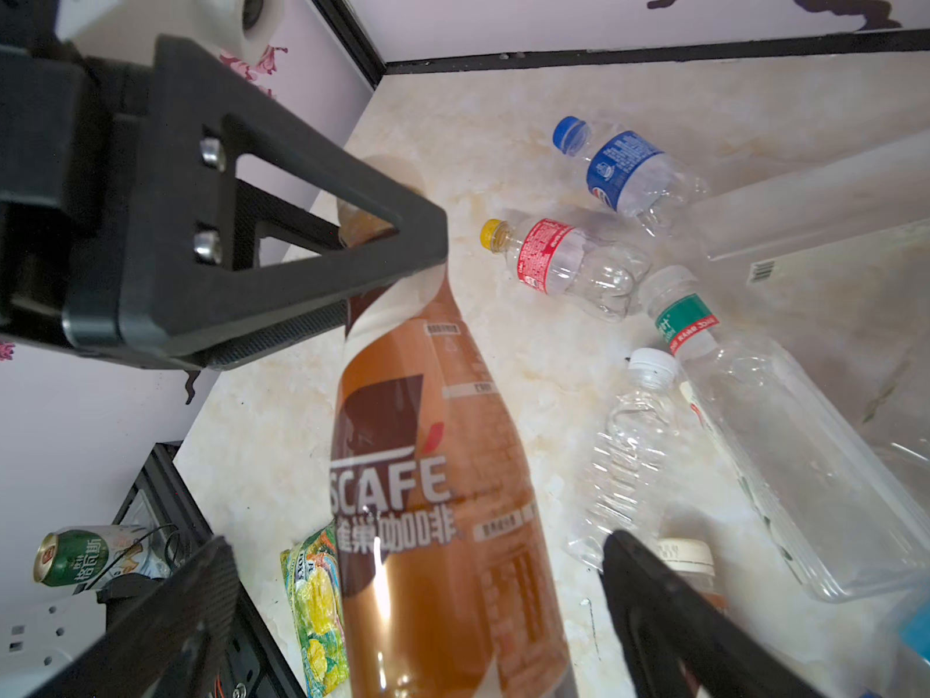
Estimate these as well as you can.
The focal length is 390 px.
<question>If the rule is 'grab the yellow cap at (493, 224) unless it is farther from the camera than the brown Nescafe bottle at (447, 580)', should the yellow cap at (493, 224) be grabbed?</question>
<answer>no</answer>
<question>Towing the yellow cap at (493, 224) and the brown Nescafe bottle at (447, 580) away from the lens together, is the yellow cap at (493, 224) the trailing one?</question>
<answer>no</answer>
